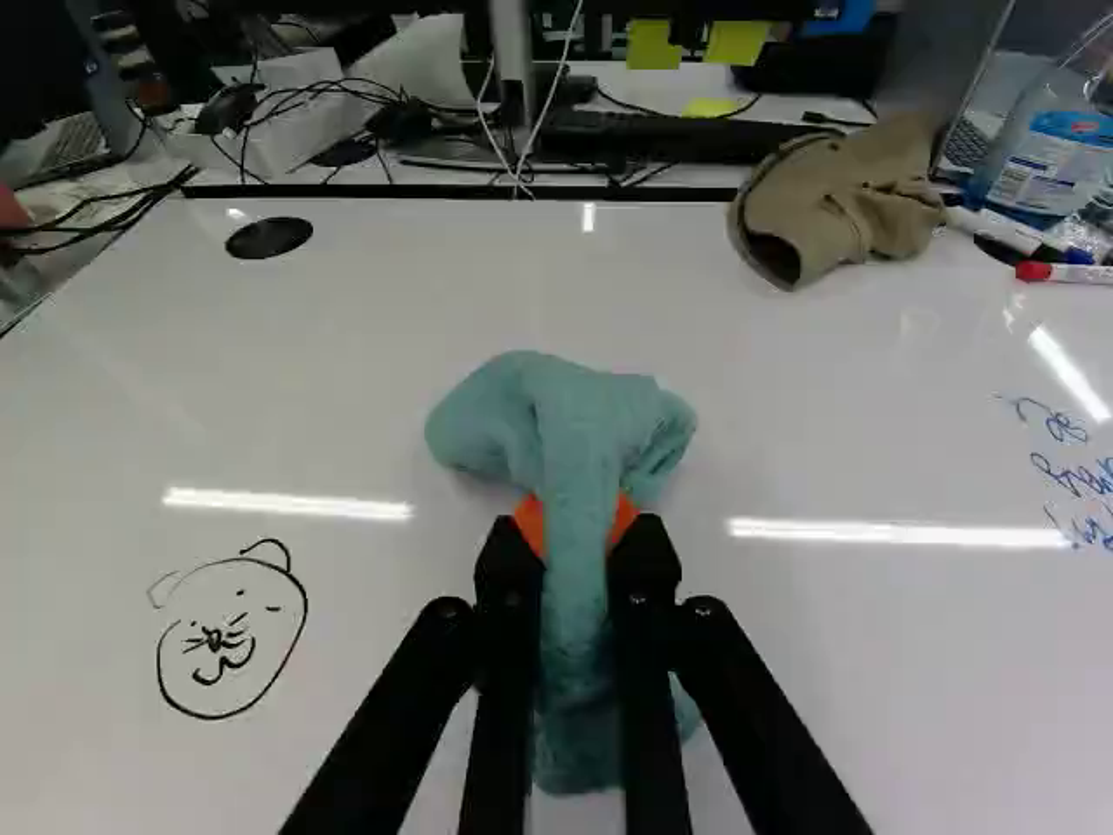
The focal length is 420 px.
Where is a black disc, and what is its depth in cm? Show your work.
Location: (275, 235)
Edge pixels: (226, 248), (312, 227)
Size in pixels = sqrt((312 - 226)^2 + (248 - 227)^2) = 89 px
Physical size: about 9.1 cm
Depth = focal length * physical size / size in pixels = 420 * 9.1 / 89 = 42.9 cm
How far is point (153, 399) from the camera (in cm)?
31.3
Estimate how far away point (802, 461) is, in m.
0.279
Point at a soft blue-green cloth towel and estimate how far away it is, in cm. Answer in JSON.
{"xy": [553, 427], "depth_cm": 15.4}
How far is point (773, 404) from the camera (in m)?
0.310
